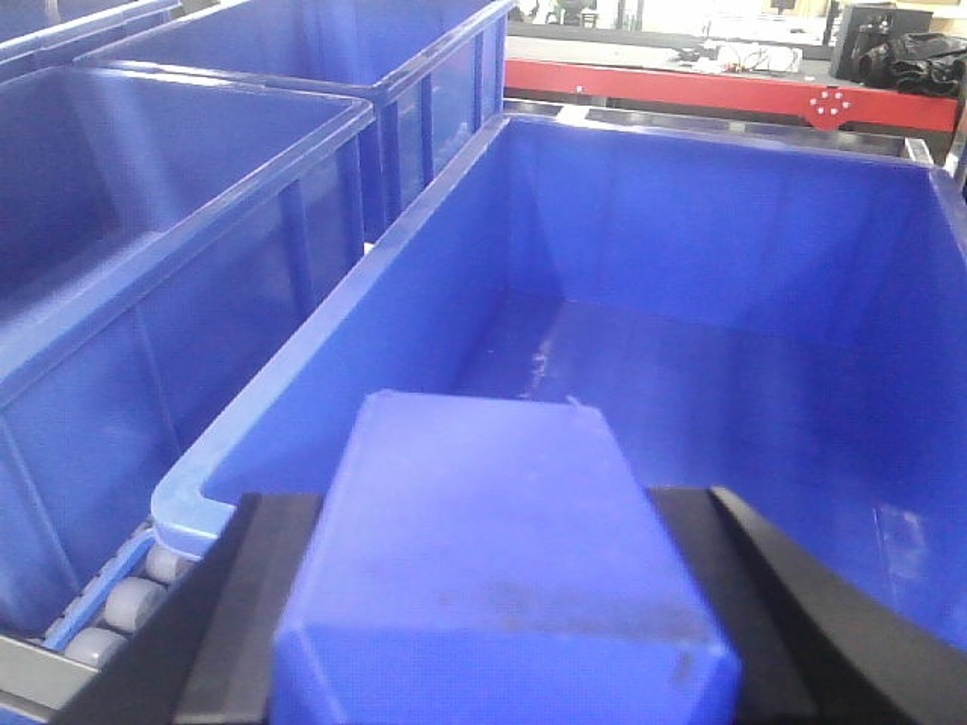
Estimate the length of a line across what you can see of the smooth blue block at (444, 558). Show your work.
Physical span: about 3.8 cm
Edge pixels: (304, 558), (680, 558)
Span in pixels = 680 - 304 = 376 px
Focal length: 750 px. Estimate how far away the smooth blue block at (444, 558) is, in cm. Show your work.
Distance = focal length * physical span / span in pixels = 750 * 3.8 / 376 = 7.6 cm
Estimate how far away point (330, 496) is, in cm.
8.9
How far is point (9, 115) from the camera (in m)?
0.701
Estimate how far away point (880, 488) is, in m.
0.498
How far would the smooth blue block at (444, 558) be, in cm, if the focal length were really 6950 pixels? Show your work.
Distance = focal length * physical span / span in pixels = 6950 * 3.8 / 376 = 70.2 cm
